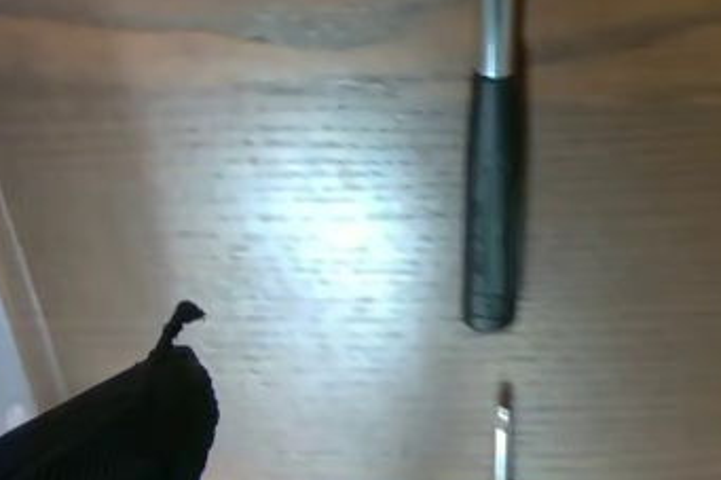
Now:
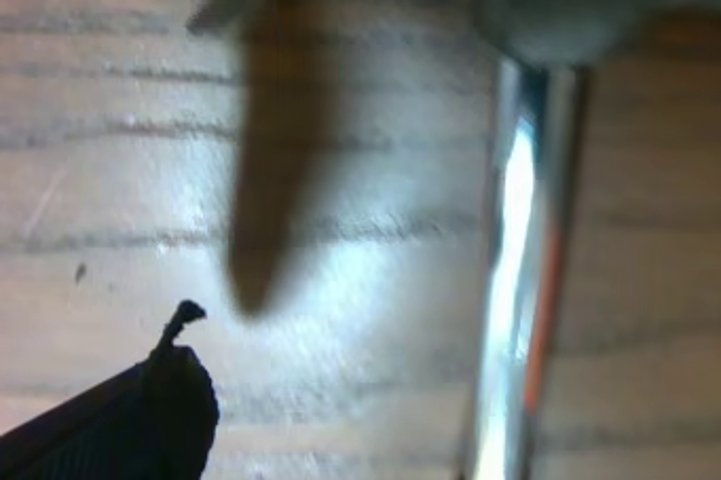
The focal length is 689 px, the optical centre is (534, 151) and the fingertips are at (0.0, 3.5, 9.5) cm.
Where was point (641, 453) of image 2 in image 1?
[593, 59]
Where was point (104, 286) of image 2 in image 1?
out of view
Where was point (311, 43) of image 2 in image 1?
out of view
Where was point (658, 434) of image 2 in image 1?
[602, 38]
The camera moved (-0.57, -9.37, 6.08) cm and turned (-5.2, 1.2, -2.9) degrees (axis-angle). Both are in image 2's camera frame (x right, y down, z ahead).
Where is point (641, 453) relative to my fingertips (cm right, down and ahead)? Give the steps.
Match in image 1: (593, 59)
Lens distortion: small
With the camera's turn undone = (593, 59) rotated by (5.2, -1.2, 2.9) degrees = (586, -3)
Disparity in y = -3 - 453 = -456 px
Pixels from centre = -3 - 151 = -154 px
Depth = (focal length * move down - pixels from centre * move ahead) / disparity = (689 * (-9.37) - (-154) * 6.08) / (-456) = (-6455.93 - (-936.32)) / (-456) = -5519.61 / (-456) = 12.1 cm
Right of the camera = (x - centre x) * depth / focal length = (641 - 534) * 12.1 / 689 = 1.9 cm
Down from the camera = (y - centre y) * depth / focal length = (453 - 151) * 12.1 / 689 = 5.3 cm
From the fingertips = (right, down, depth) - fingertips = (1.9, 5.3, 12.1) - (0.0, 3.5, 9.5) = (1.9, 1.8, 2.6) cm
Between the fingers? no
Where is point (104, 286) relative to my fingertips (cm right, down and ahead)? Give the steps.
Match in image 1: out of view, so can't triangulate
Estimated depth ~ 10.3 cm
Right of the camera = (x - centre x) * depth / focal length = (104 - 534) * 10.3 / 689 = -6.4 cm
Down from the camera = (y - centre y) * depth / focal length = (286 - 151) * 10.3 / 689 = 2.0 cm
From the fingertips = (right, down, depth) - fingertips = (-6.4, 2.0, 10.3) - (0.0, 3.5, 9.5) = (-6.4, -1.5, 0.8) cm
Between the fingers? no
